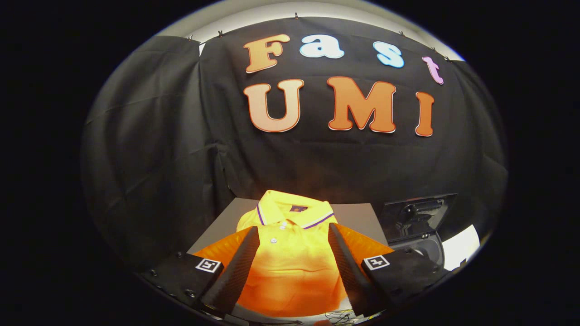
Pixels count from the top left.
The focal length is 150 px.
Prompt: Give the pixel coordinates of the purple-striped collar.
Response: <313, 217>

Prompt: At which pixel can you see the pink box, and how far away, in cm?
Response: Pink box not visible

